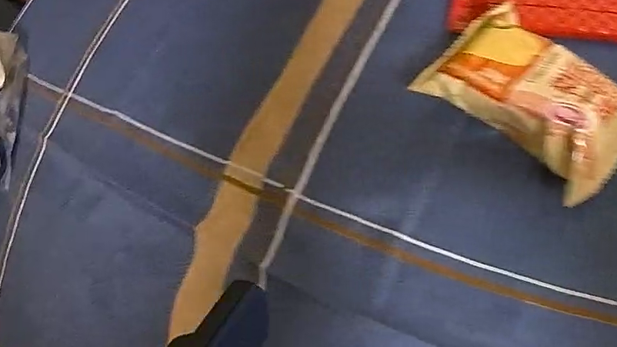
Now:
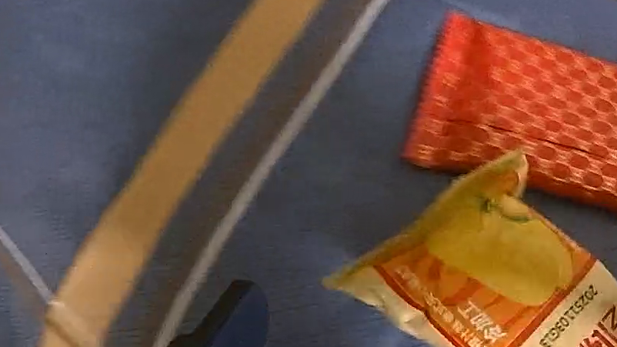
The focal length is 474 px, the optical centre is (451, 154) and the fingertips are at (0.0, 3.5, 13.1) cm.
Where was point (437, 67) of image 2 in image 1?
out of view
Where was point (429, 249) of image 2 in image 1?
[463, 51]
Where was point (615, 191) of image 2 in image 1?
[577, 25]
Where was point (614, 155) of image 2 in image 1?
[573, 6]
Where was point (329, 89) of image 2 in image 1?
[396, 8]
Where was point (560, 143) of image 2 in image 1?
[537, 4]
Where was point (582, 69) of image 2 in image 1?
out of view
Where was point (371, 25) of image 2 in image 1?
out of view
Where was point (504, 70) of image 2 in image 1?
out of view
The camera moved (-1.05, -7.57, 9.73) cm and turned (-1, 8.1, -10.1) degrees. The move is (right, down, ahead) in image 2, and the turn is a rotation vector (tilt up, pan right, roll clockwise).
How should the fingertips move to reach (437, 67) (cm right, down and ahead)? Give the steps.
Match in image 1: out of view, so can't triangulate
Estimated depth ≈ 16.5 cm
Right of the camera = (x - centre x) × depth / focal length = (437 - 451) × 16.5 / 474 = -0.5 cm
Down from the camera = (y - centre y) × depth / focal length = (67 - 154) × 16.5 / 474 = -3.0 cm
From the fingertips = (right, down, depth) - fingertips = (-0.5, -3.0, 16.5) - (0.0, 3.5, 13.1) = (-0.5, -6.5, 3.4) cm
Between the fingers? no
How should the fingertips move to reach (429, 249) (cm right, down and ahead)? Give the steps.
Match in image 1: (463, 51)
Lens distortion: small
Without the rotation = (463, 51) rotated by (1, -8.1, 10.1) degrees = (415, 40)
Disparity in y = 40 - 249 = -209 px
Pixels from centre = 40 - 154 = -114 px
Depth = (focal length × move down - pixels from centre × move ahead) / disparity = (474 × (-7.57) - (-114) × 9.73) / (-209) = (-3588.18 - (-1109.22)) / (-209) = -2478.96 / (-209) = 11.9 cm
Right of the camera = (x - centre x) × depth / focal length = (429 - 451) × 11.9 / 474 = -0.6 cm
Down from the camera = (y - centre y) × depth / focal length = (249 - 154) × 11.9 / 474 = 2.4 cm
From the fingertips = (right, down, depth) - fingertips = (-0.6, 2.4, 11.9) - (0.0, 3.5, 13.1) = (-0.6, -1.1, -1.2) cm
Between the fingers? maybe
